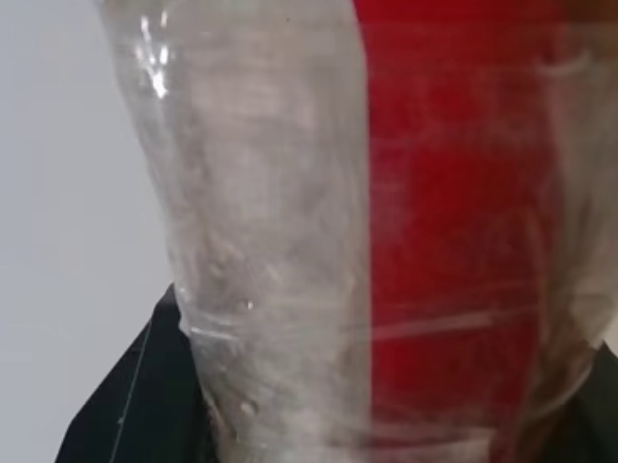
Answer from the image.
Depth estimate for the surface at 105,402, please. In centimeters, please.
About 7 centimeters.
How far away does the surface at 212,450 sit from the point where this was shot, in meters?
It's roughly 0.07 meters from the lens.
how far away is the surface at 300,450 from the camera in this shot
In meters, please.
Maybe 0.07 meters.
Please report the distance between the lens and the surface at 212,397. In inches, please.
Roughly 3 inches.
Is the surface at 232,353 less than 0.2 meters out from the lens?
Yep.
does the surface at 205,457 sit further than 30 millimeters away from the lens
Yep.
